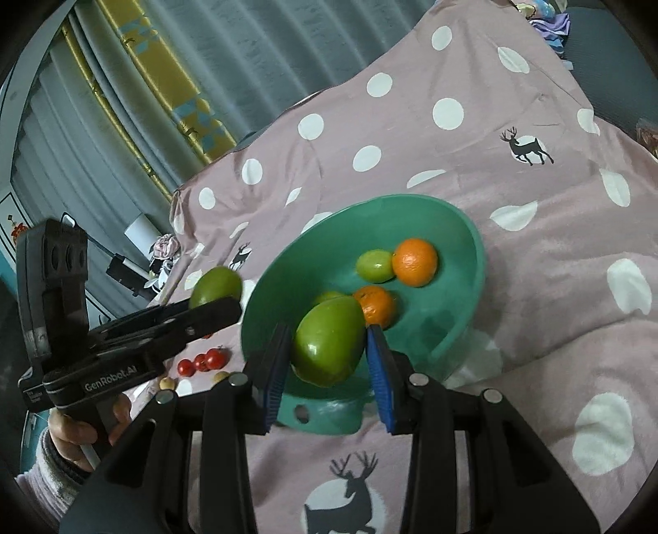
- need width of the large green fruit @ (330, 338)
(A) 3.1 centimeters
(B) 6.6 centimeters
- A
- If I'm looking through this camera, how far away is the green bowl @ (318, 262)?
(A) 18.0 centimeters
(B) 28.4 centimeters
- B
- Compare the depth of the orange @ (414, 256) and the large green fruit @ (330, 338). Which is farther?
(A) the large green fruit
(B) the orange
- B
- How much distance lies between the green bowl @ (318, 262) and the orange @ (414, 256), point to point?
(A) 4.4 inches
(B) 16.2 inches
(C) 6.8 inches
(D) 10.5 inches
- A
